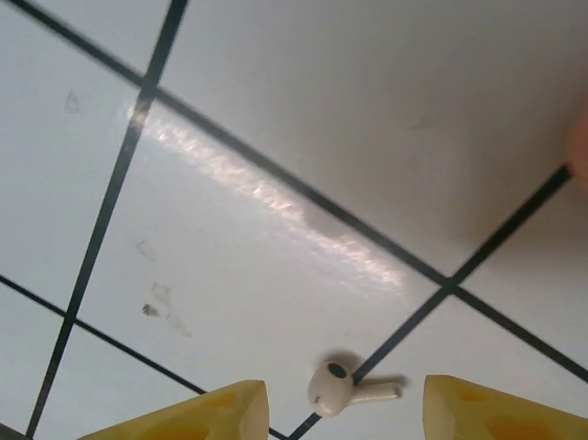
(1) If someone behind the camera can't find the tiny pale earbud at (331,393), should I say check to the left or right of the white tile at (64,114)?
Solution: right
(2) From the camera's view, would pushing the tiny pale earbud at (331,393) on its right side make it slide toward the white tile at (64,114)?
Solution: yes
